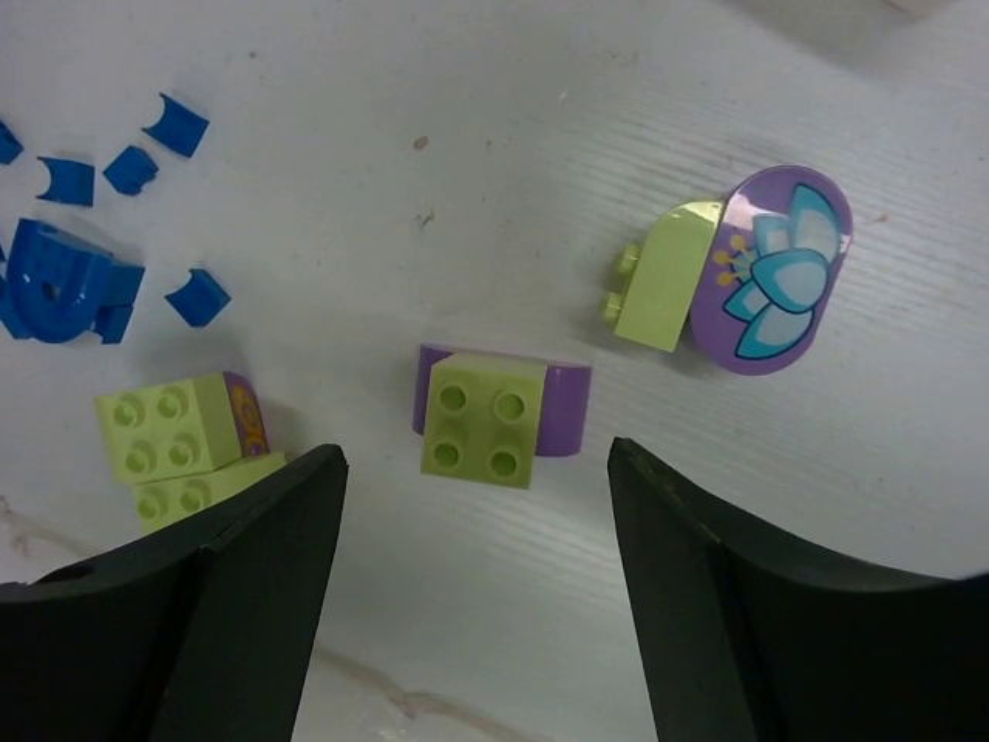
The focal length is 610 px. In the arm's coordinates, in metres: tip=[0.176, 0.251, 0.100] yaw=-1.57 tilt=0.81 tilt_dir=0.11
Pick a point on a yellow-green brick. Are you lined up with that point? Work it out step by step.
Yellow-green brick: pixel (486, 398)
Spot straight below the gripper: (486, 440)
Offset right in the image ≈ 0.000 m
Offset up in the image ≈ 0.012 m
Image right, in the arm's axes = (cos(yaw), sin(yaw)) = (cos(-1.57), sin(-1.57)) = (0.001, -1.000)
Image up, in the arm's axes = (-sin(yaw), cos(yaw)) = (1.000, 0.001)
Move = offset right × image right + offset up × image up = 0.000 × (0.001, -1.000) + 0.012 × (1.000, 0.001) = (0.012, 0.000) m
Target = tip + move = (0.176, 0.251) + (0.012, 0.000) = (0.188, 0.251) m
Distance to move = √(0.012² + 0.000²) = 0.012 m
Lined up (within 0.02 m)? 0.012 < 0.02, so yes
